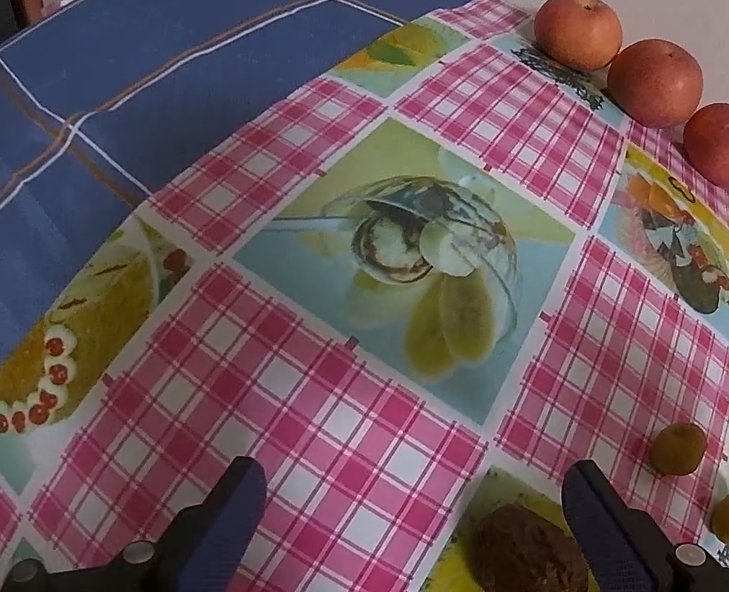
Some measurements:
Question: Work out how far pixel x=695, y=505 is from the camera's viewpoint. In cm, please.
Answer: 14.5 centimetres

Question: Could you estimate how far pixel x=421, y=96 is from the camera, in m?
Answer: 0.231 metres

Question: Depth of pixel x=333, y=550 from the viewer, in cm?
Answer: 12.3 centimetres

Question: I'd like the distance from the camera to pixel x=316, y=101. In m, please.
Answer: 0.219 metres

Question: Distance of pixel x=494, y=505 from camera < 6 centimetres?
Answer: No

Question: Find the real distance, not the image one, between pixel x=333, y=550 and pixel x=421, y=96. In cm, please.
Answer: 22.5 centimetres

